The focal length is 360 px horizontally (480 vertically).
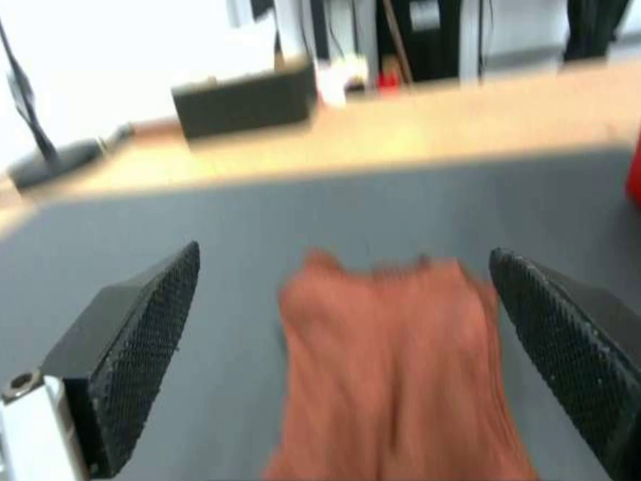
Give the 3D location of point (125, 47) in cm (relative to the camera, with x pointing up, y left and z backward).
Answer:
(28.9, 39.0, -69.6)

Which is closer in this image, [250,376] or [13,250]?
[250,376]

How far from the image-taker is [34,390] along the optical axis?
0.062 m

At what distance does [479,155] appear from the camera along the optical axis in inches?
16.23

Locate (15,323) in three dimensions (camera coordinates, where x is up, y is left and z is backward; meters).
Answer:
(-0.062, 0.303, -0.343)

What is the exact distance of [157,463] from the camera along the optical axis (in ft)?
0.690

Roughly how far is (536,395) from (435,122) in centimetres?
36.5

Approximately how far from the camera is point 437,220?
33.5cm

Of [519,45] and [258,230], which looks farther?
[519,45]

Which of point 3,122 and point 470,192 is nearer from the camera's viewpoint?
point 470,192

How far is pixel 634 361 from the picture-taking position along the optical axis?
0.072m

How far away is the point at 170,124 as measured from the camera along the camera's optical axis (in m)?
0.706

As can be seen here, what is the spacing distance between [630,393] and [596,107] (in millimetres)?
487

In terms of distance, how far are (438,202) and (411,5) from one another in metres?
2.255

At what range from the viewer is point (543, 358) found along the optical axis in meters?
0.099

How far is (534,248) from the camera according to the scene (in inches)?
11.18

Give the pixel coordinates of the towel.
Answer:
(392, 370)

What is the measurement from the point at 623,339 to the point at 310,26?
1.185 meters
